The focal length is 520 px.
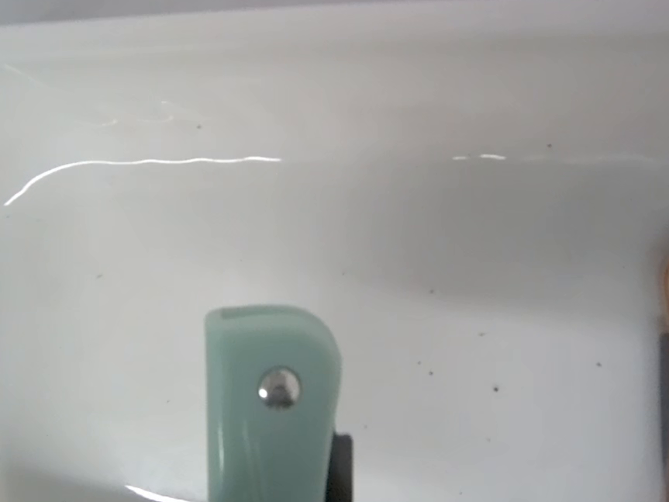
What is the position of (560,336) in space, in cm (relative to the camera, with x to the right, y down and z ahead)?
(5.9, 2.1, 14.6)

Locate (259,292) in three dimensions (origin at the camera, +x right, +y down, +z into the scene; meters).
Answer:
(-0.023, 0.011, 0.150)

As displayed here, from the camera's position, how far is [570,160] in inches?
5.60

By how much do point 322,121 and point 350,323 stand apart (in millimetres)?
53

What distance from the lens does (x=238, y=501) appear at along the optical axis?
85 mm

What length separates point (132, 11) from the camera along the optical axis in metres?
0.147

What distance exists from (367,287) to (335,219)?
20 millimetres

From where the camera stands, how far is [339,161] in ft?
0.479

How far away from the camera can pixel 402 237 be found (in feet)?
0.480

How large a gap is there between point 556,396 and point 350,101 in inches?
3.67

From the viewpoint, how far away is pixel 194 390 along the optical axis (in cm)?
15.3

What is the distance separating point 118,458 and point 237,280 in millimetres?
65

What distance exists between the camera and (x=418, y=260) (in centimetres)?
14.7

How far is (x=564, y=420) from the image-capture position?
148 millimetres

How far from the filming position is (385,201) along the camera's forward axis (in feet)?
0.478

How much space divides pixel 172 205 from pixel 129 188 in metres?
0.014

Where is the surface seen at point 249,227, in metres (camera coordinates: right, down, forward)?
(-0.025, -0.006, 0.149)

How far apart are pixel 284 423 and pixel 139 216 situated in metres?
0.089
